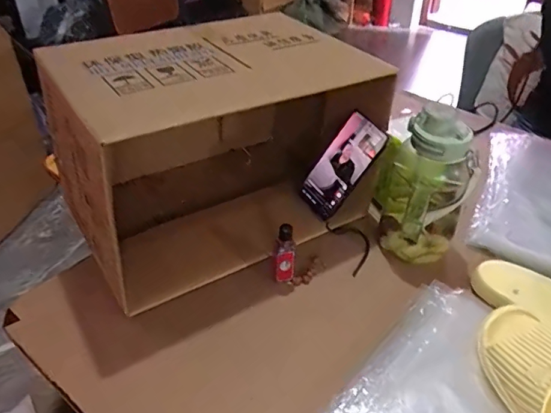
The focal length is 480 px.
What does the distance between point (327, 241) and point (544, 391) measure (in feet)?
1.082

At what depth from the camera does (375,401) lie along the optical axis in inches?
19.69

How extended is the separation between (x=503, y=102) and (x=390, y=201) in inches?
35.72

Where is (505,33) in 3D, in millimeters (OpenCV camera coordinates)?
(641, -484, 1347)

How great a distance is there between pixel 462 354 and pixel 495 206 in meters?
0.284

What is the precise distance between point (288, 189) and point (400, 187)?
183mm

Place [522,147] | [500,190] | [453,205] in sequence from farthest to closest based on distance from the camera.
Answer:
[522,147] → [500,190] → [453,205]

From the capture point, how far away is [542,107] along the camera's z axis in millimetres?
1185

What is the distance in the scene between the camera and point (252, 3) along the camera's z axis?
2649 mm

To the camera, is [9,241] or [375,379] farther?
[9,241]

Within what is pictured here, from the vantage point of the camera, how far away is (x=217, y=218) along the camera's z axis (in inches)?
28.70

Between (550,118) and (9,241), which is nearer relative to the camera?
(550,118)

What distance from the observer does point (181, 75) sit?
572mm

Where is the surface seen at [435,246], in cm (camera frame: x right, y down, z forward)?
(22.5, 5.6, 67.9)

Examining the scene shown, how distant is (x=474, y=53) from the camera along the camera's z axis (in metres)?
1.393

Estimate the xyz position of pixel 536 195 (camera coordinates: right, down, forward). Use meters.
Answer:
(0.420, -0.017, 0.776)

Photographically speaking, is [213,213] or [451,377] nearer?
[451,377]

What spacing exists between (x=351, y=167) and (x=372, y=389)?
1.044 feet

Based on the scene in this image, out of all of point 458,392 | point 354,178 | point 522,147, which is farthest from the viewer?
point 522,147

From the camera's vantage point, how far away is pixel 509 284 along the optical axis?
63.5cm

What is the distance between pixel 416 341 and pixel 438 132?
25.3 cm

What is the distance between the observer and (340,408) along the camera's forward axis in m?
0.498

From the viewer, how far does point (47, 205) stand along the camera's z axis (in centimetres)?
177.9
